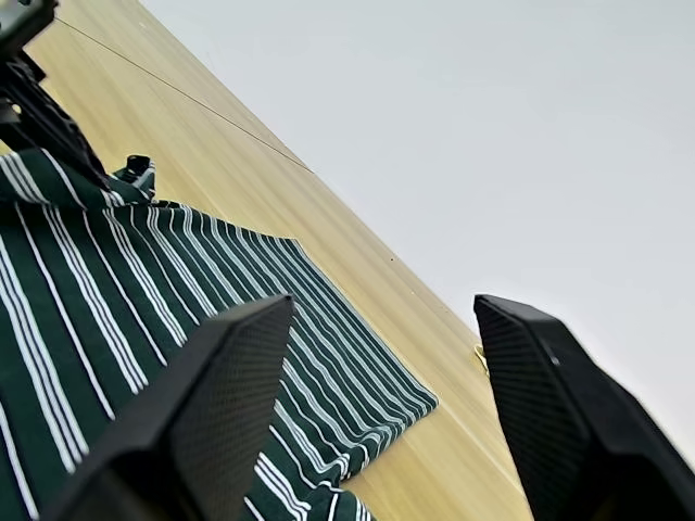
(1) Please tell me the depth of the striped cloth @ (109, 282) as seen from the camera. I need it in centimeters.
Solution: Approximately 21.1 cm.
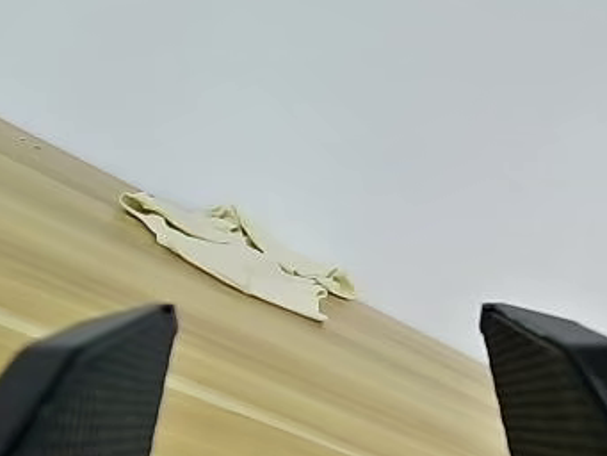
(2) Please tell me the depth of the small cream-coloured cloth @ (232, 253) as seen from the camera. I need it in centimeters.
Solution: Approximately 56.2 cm.
